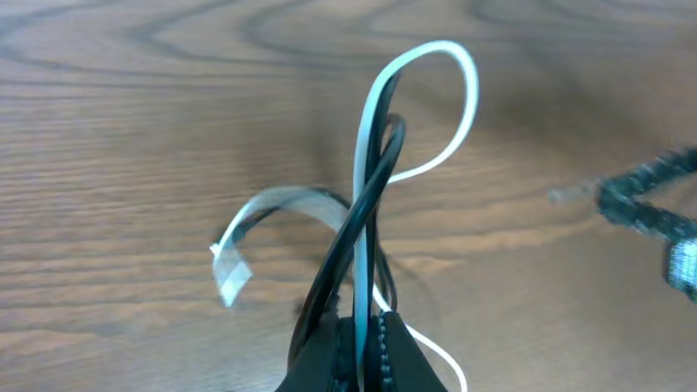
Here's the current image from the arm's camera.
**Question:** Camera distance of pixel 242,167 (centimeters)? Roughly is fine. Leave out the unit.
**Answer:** 32

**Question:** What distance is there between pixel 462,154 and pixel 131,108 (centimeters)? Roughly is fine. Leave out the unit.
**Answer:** 29

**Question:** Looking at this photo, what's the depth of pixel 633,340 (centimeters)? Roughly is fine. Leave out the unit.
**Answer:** 33

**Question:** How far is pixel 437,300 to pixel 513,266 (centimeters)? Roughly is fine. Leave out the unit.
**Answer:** 8

